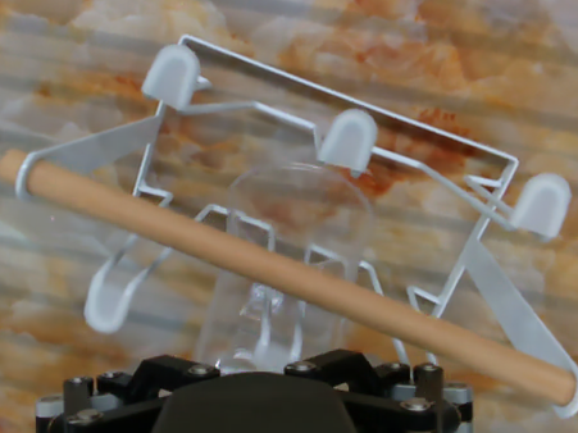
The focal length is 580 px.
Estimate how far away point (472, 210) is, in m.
0.399
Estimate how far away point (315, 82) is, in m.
0.388
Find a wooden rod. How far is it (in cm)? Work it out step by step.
Position in the image: (90, 197)
Edges: (30, 173), (573, 391)
Size in the image = √((573 − 30)² + (391 − 173)²) = 585 px
Actual size ≈ 22.4 cm
Depth = focal length × actual size / size in the image = 580 × 22.4 / 585 = 22.2 cm
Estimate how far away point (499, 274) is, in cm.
32.9
